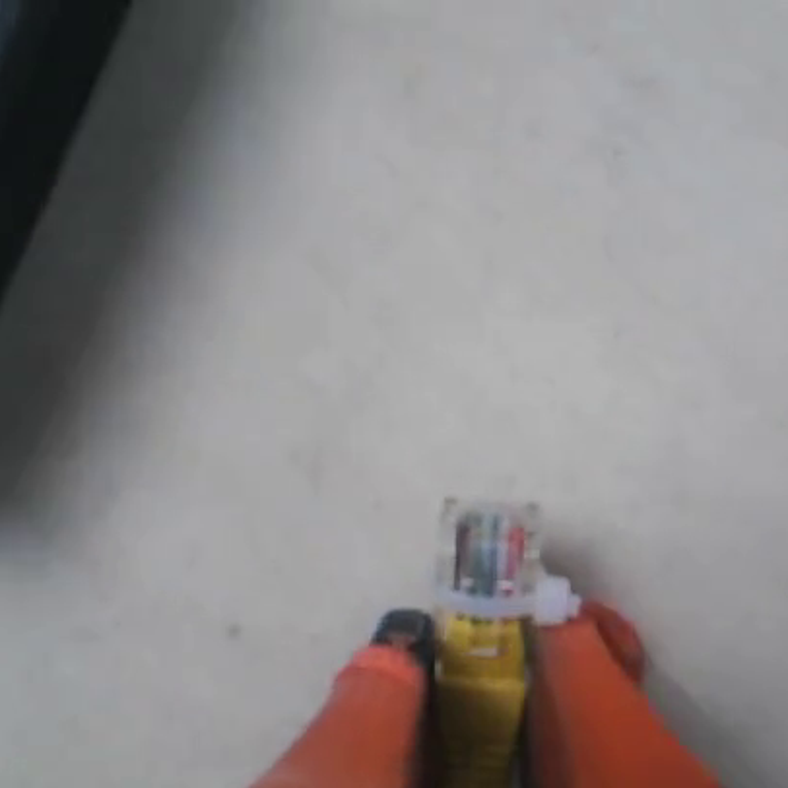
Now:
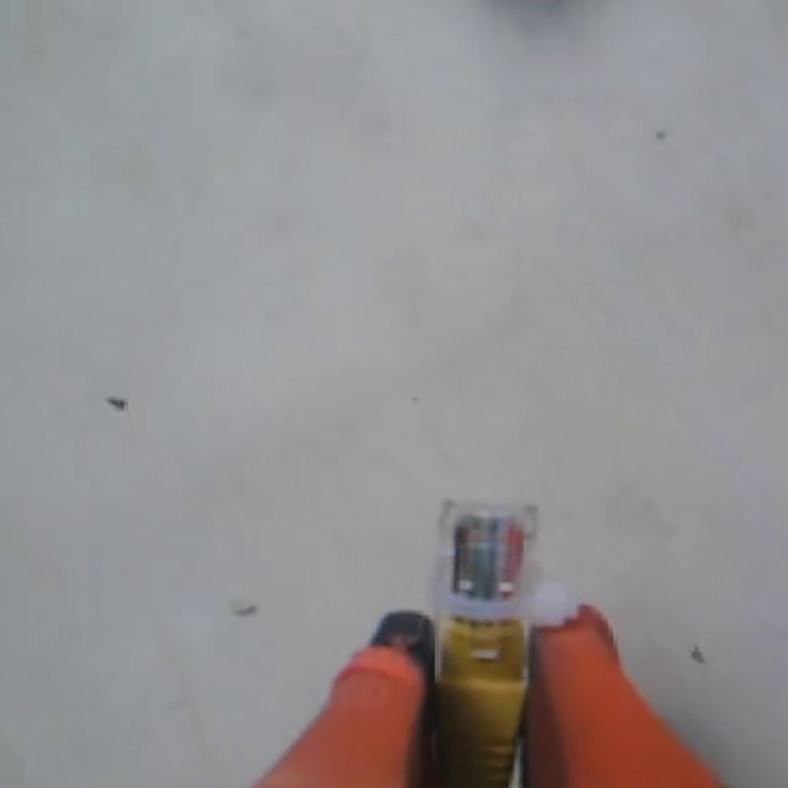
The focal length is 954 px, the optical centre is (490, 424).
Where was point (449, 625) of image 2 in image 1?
moved
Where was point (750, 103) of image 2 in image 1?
[312, 544]
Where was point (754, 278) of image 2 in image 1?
hidden
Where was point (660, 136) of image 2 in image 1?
[223, 613]
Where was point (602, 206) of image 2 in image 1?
[185, 713]
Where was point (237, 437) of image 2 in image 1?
out of view
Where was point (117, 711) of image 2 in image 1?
out of view
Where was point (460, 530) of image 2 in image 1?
moved
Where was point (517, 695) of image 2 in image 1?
moved
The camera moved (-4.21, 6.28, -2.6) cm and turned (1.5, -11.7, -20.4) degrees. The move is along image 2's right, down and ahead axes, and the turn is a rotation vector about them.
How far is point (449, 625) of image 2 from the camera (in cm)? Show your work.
Match in image 1: it moved, so can't triangulate
Estimated depth ≈ 10.6 cm
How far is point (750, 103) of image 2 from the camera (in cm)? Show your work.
Match in image 1: (312, 544)
Lens distortion: small
Corrected for the turn = (312, 544) rotated by (-1.5, 11.7, 20.4) degrees = (470, 532)
Parallax in y = 532 − 103 = 429 px
Pixels from centre = 532 − 424 = 108 px
Depth = (focal length × move down − pixels from centre × move ahead) ÷ parallax = (954 × 6.28 − 108 × (-2.6)) ÷ 429 = (5991.12 − (-280.8)) ÷ 429 = 6271.92 ÷ 429 = 14.6 cm
